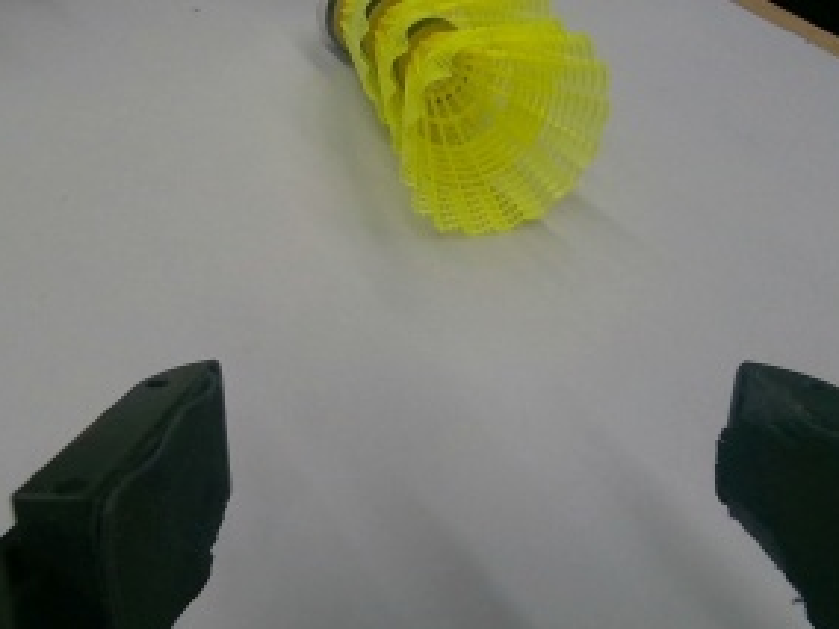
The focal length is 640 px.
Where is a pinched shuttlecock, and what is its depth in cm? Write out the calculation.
Pixel: (483, 81)
Edges: (379, 116), (604, 116)
Span in the image = 604 - 379 = 225 px
Actual span ≈ 6.8 cm
Depth = focal length · actual span / span in the image = 640 · 6.8 / 225 = 19.3 cm
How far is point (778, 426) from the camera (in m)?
0.08
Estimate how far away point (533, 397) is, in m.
0.16
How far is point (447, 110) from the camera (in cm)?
21.6
